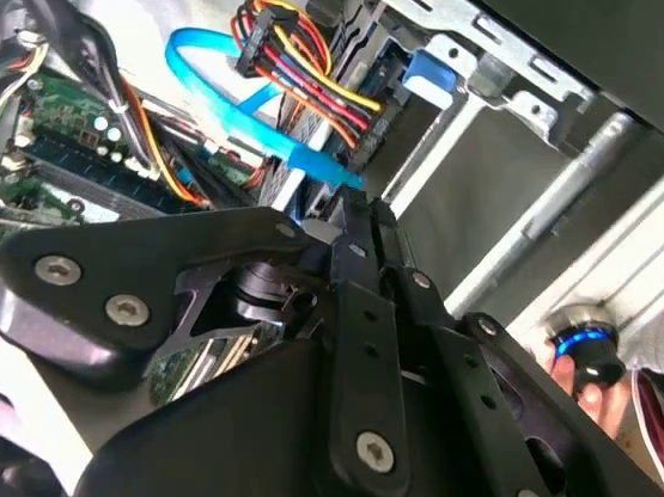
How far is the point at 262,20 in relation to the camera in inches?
5.84

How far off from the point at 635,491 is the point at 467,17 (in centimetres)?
12.0

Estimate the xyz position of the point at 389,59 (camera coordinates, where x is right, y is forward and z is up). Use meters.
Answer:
(0.020, 0.162, 0.065)

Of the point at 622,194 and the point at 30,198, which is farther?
the point at 30,198

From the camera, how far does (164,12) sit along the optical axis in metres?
0.280

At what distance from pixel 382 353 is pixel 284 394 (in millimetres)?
19

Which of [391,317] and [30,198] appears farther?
[30,198]

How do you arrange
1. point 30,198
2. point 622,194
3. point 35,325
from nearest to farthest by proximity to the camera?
point 35,325
point 622,194
point 30,198

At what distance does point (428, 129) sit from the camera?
6.58 inches

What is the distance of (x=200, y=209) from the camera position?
313 millimetres

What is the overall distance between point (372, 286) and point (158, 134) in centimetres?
19.3

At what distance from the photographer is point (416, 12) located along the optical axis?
0.132 m

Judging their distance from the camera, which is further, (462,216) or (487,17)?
(462,216)

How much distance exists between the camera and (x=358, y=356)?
79mm

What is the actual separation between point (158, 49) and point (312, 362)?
0.274 meters

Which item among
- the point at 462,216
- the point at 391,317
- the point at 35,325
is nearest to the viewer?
the point at 35,325

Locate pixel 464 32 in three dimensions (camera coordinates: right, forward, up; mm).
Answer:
(38, 136, 62)

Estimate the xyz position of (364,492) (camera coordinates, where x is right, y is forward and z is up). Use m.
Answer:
(0.004, 0.057, -0.030)

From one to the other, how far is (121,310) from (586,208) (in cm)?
15.3

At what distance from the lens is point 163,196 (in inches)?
12.15

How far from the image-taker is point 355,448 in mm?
62

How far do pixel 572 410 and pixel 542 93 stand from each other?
103 mm

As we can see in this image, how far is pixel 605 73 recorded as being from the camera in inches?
5.46
